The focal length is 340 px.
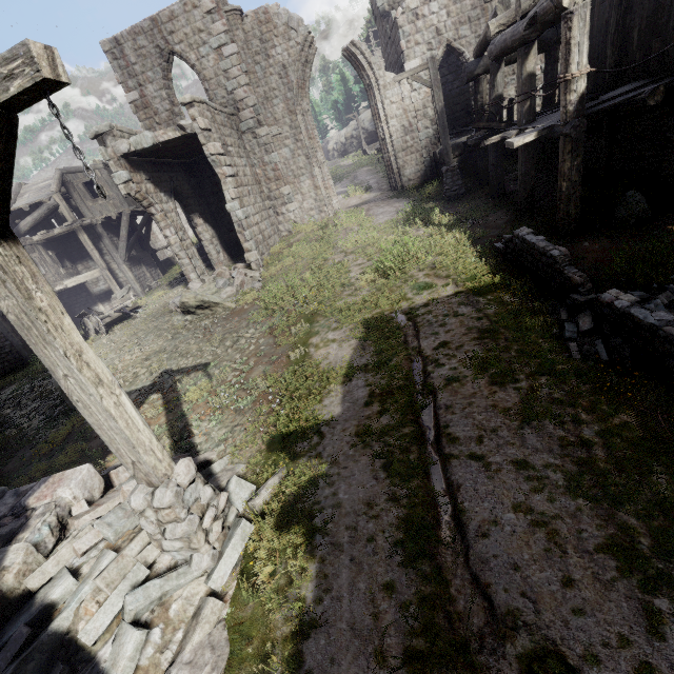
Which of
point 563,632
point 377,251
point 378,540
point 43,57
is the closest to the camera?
point 43,57

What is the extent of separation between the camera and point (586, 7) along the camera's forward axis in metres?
5.98

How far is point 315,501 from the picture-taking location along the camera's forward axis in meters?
4.09

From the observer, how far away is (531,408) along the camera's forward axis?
4137 mm

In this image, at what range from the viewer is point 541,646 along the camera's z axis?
2467mm

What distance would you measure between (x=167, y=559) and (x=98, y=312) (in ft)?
51.3

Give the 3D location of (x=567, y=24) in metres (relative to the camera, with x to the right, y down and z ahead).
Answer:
(4.22, -5.73, 6.18)

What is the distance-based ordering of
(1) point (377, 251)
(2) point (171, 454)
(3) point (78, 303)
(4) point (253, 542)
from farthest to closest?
(3) point (78, 303), (1) point (377, 251), (2) point (171, 454), (4) point (253, 542)

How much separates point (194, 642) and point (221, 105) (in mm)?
19751

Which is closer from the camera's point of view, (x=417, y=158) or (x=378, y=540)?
(x=378, y=540)

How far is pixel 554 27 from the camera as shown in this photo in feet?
36.4

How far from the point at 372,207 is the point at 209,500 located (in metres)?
15.6

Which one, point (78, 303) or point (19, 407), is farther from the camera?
point (78, 303)

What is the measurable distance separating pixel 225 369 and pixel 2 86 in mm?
6184

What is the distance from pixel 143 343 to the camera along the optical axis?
39.7ft

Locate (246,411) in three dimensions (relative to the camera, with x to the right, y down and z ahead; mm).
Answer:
(-1709, 1409, 6395)

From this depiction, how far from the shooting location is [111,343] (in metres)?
13.9

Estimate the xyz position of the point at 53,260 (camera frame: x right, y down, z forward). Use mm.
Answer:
(-16673, -4485, 19797)

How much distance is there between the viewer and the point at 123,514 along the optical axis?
4.21 m

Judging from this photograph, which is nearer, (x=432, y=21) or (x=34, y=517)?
(x=34, y=517)

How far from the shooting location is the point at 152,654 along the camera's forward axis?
3.19 meters

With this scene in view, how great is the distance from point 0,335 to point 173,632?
21957 mm

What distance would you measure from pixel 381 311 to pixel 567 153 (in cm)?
512
